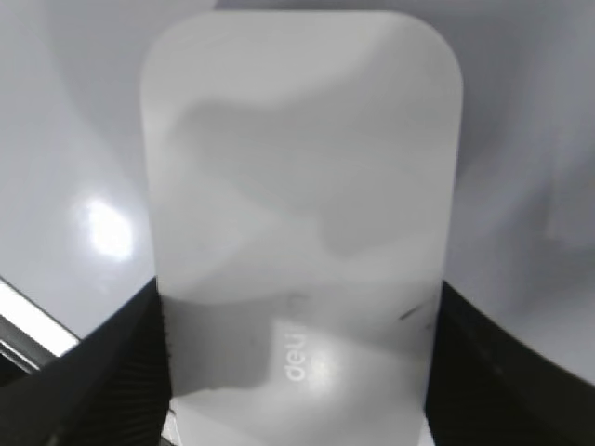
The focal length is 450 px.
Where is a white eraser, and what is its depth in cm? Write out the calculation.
Position in the image: (302, 205)
Opposite edges: (152, 228), (448, 228)
Size in the image = 448 - 152 = 296 px
Physical size ≈ 6.0 cm
Distance = focal length * physical size / size in the image = 450 * 6.0 / 296 = 9.1 cm
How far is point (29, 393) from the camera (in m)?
0.07
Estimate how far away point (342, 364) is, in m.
0.10
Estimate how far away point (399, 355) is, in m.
0.10
